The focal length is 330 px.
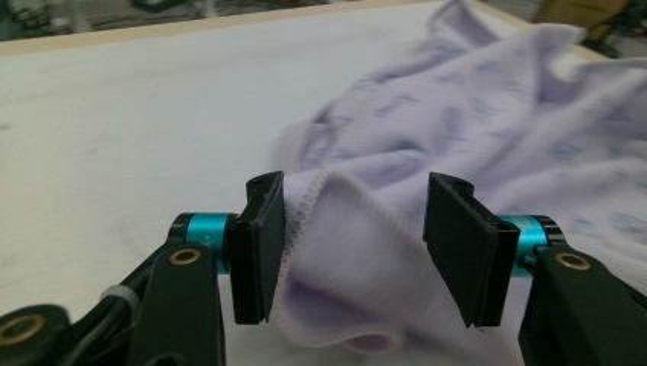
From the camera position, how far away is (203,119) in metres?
0.22

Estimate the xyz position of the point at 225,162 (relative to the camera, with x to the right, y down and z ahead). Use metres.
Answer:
(-0.058, -0.012, 0.195)

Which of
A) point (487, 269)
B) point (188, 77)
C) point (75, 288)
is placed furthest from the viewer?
point (188, 77)

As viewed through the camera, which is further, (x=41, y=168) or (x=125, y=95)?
(x=125, y=95)

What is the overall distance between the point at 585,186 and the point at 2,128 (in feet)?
1.14

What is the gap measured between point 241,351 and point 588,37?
2.94 meters

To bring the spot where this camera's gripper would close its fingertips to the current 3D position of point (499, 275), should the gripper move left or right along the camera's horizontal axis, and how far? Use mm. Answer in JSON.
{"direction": "right", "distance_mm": 29}

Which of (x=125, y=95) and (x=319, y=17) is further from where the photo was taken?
(x=319, y=17)

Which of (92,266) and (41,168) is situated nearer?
(92,266)

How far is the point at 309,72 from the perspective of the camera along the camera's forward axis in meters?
0.28

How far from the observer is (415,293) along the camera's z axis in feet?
0.36

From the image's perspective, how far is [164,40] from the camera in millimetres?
289

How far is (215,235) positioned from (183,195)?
110 mm

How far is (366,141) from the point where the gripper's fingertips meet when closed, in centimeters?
8.7

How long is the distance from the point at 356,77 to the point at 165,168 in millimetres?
172

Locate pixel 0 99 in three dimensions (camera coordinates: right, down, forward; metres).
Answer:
(-0.207, -0.053, 0.211)

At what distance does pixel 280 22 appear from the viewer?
1.130 feet

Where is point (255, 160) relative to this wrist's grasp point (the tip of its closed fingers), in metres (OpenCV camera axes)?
(-0.051, -0.021, 0.086)

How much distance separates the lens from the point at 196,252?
68mm

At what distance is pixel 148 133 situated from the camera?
0.674ft

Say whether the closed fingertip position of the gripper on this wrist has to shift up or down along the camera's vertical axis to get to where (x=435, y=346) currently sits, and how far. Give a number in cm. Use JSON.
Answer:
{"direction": "down", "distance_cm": 5.3}

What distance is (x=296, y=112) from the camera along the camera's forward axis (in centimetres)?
23.8

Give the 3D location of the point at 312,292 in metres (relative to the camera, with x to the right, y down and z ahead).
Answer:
(-0.004, 0.034, 0.105)

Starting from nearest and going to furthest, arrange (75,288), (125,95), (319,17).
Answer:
1. (75,288)
2. (125,95)
3. (319,17)

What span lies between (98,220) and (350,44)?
0.866 ft

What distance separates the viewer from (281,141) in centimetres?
21.5

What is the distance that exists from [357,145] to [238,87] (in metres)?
0.12
